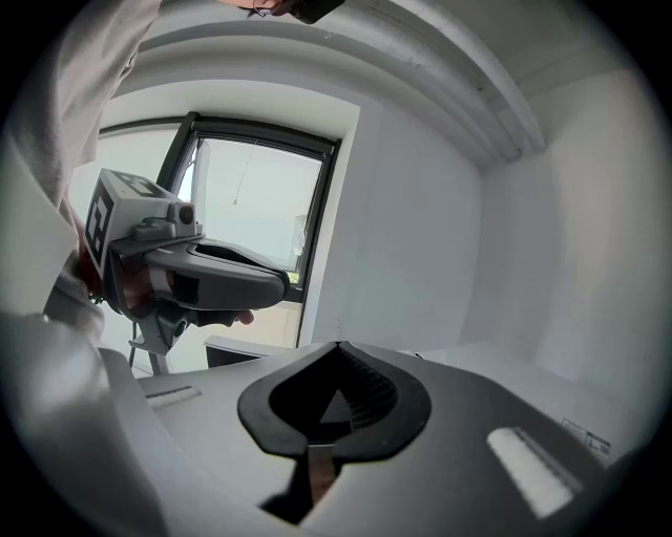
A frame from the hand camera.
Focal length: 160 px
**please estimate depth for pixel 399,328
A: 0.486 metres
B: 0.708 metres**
B

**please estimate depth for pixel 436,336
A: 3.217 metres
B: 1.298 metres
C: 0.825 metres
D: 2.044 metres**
C

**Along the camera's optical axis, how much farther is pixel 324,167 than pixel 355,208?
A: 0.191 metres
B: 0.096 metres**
A

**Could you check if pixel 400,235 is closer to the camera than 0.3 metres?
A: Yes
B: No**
B

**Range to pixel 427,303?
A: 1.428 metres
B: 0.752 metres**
B

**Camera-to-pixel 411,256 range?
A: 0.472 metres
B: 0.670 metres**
B

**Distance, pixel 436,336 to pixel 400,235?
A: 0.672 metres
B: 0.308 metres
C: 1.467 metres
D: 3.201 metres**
A

